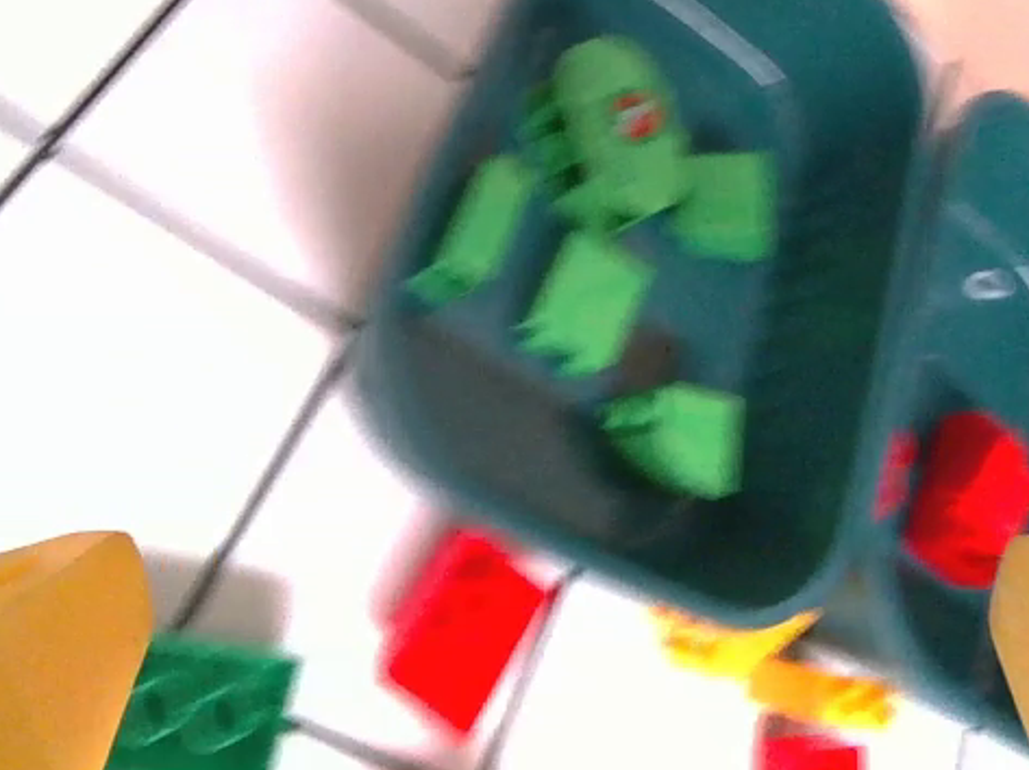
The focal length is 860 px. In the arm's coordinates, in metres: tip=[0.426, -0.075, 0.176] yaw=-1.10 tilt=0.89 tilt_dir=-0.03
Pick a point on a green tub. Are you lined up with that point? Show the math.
Green tub: pixel (823, 455)
Spot straight below the gripper: (247, 541)
Offset right in the image ≈ 0.165 m
Offset up in the image ≈ 0.025 m
Image right, in the arm's axes = (cos(yaw), sin(yaw)) = (cos(-1.10), sin(-1.10)) = (0.454, -0.891)
Image up, in the arm's axes = (-sin(yaw), cos(yaw)) = (0.891, 0.454)
Move = offset right * image right + offset up * image up = 0.165 * (0.454, -0.891) + 0.025 * (0.891, 0.454) = (0.097, -0.136) m
New position = tip + move = (0.426, -0.075) + (0.097, -0.136) = (0.523, -0.211) m
Length of the move = sqrt(0.097^2 + (-0.136)^2) = 0.167 m
Lined up (within 0.02 m)? 0.167 >= 0.02, so no
